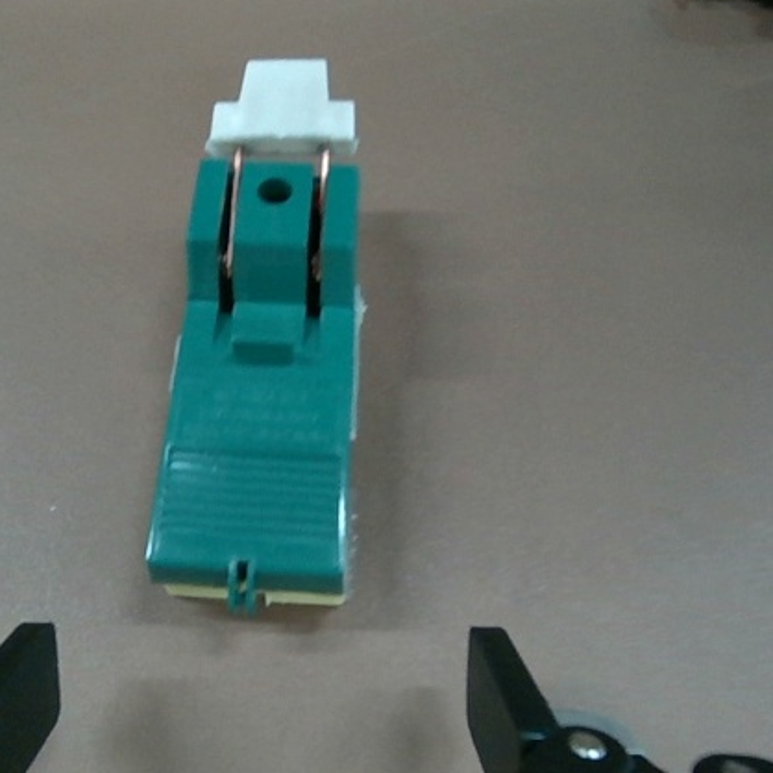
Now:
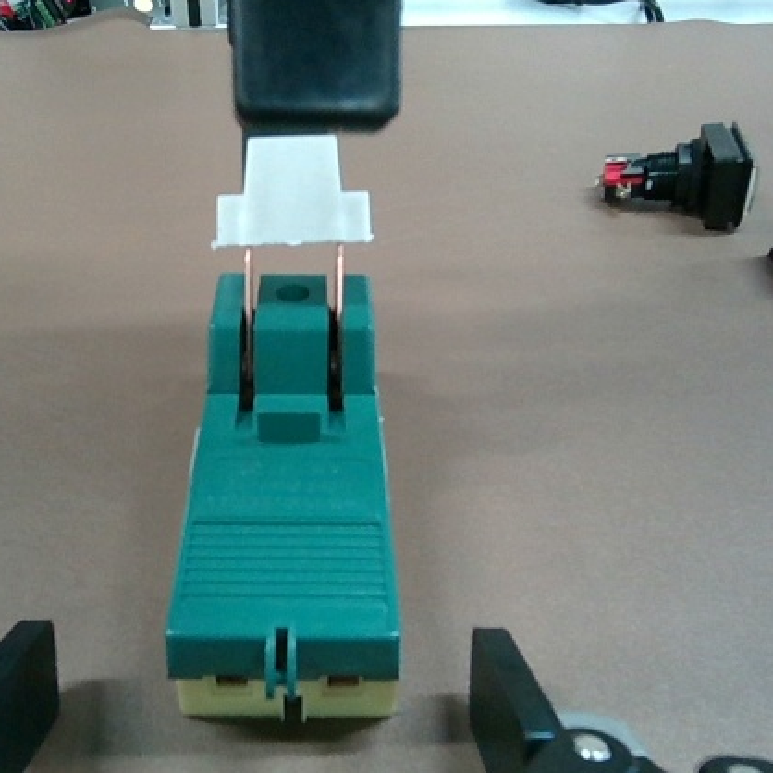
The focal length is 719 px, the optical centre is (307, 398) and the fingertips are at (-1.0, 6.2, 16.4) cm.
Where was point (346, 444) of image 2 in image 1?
[318, 366]
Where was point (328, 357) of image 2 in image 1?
[307, 264]
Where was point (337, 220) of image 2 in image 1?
[324, 122]
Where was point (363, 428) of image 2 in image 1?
[337, 344]
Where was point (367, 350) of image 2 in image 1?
[346, 264]
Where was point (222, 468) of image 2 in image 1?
[199, 392]
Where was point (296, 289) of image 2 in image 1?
[280, 185]
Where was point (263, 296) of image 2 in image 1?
[246, 193]
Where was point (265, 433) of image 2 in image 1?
[240, 356]
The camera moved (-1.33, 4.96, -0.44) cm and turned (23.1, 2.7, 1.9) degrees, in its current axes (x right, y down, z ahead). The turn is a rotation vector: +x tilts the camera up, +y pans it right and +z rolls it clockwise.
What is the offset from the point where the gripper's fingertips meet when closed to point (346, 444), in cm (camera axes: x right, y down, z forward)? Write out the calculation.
In image 1: (318, 366)
Lens distortion: small
Corrected for the turn = (318, 366) rotated by (-23.1, -2.7, -1.9) degrees = (287, 668)
Disparity in y = 668 − 444 = 224 px
Pixels from centre = 668 − 398 = 270 px
Depth = (focal length × move down − pixels from centre × move ahead) / disparity = (719 × 4.96 − 270 × (-0.44)) / 224 = (3566.24 − (-118.8)) / 224 = 3685.04 / 224 = 16.5 cm
Right of the camera = (x − centre x) × depth / focal length = (346 − 307) × 16.5 / 719 = 0.9 cm
Down from the camera = (y − centre y) × depth / focal length = (444 − 398) × 16.5 / 719 = 1.1 cm
Offset = (right, down, depth) − fingertips = (0.9, 1.1, 16.5) − (-1.0, 6.2, 16.4) = (1.9, -5.1, 0.1) cm
Between the fingers? no
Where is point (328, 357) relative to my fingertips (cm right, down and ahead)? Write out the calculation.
In image 1: (307, 264)
Lens distortion: small
Corrected for the turn = (307, 264) rotated by (-23.1, -2.7, -1.9) degrees = (273, 559)
Disparity in y = 559 − 357 = 202 px
Pixels from centre = 559 − 398 = 161 px
Depth = (focal length × move down − pixels from centre × move ahead) / disparity = (719 × 4.96 − 161 × (-0.44)) / 202 = (3566.24 − (-70.84)) / 202 = 3637.08 / 202 = 18.0 cm
Right of the camera = (x − centre x) × depth / focal length = (328 − 307) × 18.0 / 719 = 0.5 cm
Down from the camera = (y − centre y) × depth / focal length = (357 − 398) × 18.0 / 719 = -1.0 cm
Offset = (right, down, depth) − fingertips = (0.5, -1.0, 18.0) − (-1.0, 6.2, 16.4) = (1.5, -7.2, 1.6) cm
Between the fingers? no
